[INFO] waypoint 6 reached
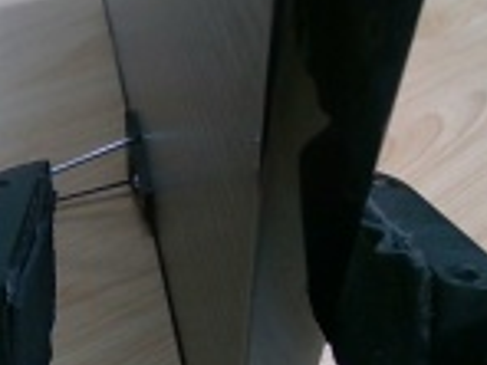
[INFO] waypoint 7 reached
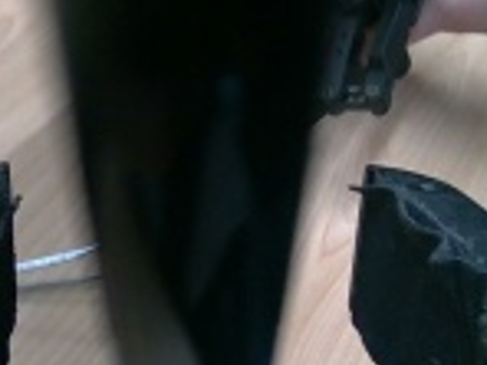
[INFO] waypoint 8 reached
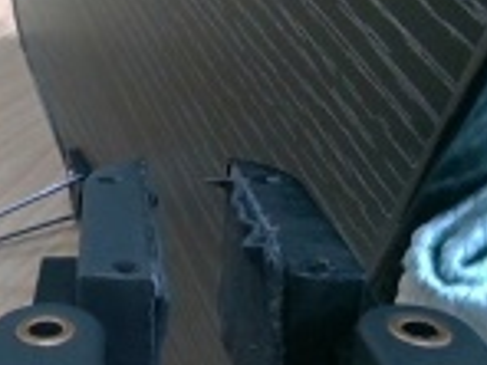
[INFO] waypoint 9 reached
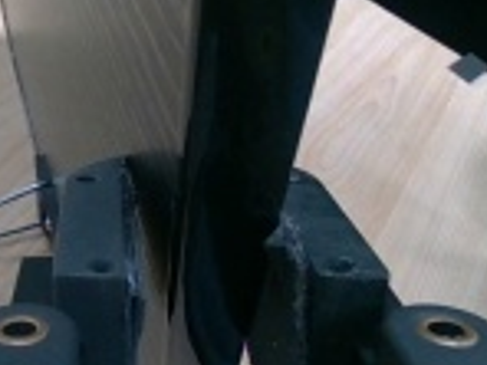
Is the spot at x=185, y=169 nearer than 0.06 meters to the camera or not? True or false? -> False
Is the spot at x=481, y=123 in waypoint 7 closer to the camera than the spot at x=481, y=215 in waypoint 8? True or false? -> False
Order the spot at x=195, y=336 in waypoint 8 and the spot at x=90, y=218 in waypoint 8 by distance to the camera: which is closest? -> The spot at x=90, y=218 in waypoint 8
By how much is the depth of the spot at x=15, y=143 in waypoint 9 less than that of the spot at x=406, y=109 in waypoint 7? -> 0.140 meters
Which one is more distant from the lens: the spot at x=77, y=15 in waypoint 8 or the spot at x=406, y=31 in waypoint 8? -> The spot at x=77, y=15 in waypoint 8
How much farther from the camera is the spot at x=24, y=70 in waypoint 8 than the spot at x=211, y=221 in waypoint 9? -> 0.297 meters
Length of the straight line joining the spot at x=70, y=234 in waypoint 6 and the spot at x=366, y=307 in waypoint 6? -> 0.205 meters
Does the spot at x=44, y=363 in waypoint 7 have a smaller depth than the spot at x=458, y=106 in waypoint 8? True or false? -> False
